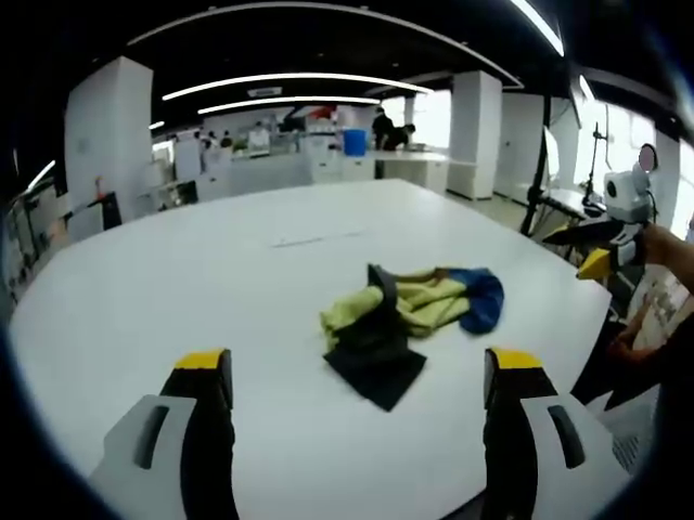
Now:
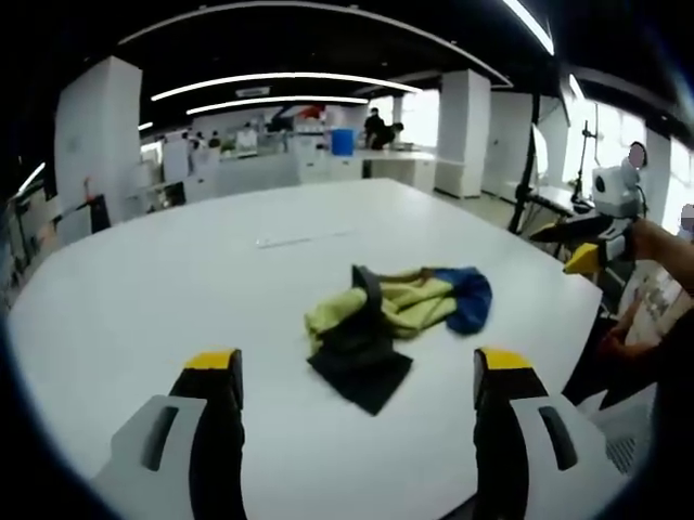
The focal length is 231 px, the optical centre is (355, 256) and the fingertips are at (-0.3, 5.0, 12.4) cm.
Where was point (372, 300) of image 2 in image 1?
[388, 299]
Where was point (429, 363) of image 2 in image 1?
[442, 361]
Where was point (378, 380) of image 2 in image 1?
[393, 378]
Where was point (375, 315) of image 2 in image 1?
[390, 313]
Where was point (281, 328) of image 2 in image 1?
[295, 326]
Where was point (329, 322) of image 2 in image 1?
[345, 319]
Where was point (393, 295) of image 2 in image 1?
[407, 294]
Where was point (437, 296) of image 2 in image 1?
[450, 296]
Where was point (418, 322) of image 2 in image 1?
[431, 321]
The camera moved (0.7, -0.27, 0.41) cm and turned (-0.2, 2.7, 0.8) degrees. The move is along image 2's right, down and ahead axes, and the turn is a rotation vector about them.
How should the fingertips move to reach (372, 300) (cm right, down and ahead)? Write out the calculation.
Same point in image 1: (388, 299)
Lens distortion: small
With the camera's turn undone = (388, 299) rotated by (0.2, -2.7, -0.8) degrees = (378, 298)
Parallax in x = 378 − 372 = 6 px, too small to triangulate
Depth by eye ≈ 28.5 cm
Right of the camera ≈ 2.1 cm
Down from the camera ≈ 5.6 cm
From the fingertips = (right, down, depth) − fingertips = (2.1, 5.6, 28.5) − (-0.3, 5.0, 12.4) = (2.4, 0.6, 16.1) cm
Is that point where the fingertips would close? no
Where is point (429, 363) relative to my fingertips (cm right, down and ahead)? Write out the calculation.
Same point in image 1: (442, 361)
Lens distortion: too large to triangulate
Depth by eye ≈ 26.0 cm
Right of the camera ≈ 9.4 cm
Down from the camera ≈ 13.6 cm
From the fingertips = (right, down, depth) − fingertips = (9.4, 13.6, 26.0) − (-0.3, 5.0, 12.4) = (9.7, 8.6, 13.6) cm
Is that point where the fingertips would close? no
